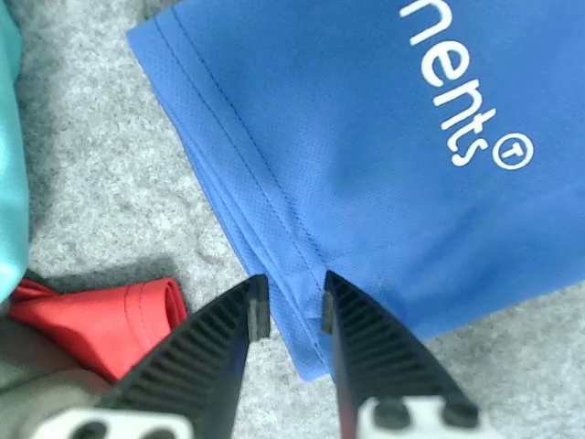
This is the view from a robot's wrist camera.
### Does the blue shirt at <384, 137> lie beyond 30 centimeters of the camera? Write 1 for yes and 0 for no.
0

### please estimate depth for the surface at <461, 374>
Tell me briefly.
Maybe 20.5 centimeters.

### how far away is the red shirt at <101, 315> from the camera in this shot
Tell me briefly.
14.7 centimeters.

### Can you tell me whether the surface at <509, 31> or the surface at <541, 199> is closer to the camera? Tell me briefly.
The surface at <509, 31> is nearer.

### Estimate how far from the lens the surface at <560, 21> is. Tell me briefly.
I'd estimate 12.8 centimeters.

### the surface at <185, 130> or the surface at <451, 228> nearer to camera
Tell me briefly.
The surface at <185, 130> is closer.

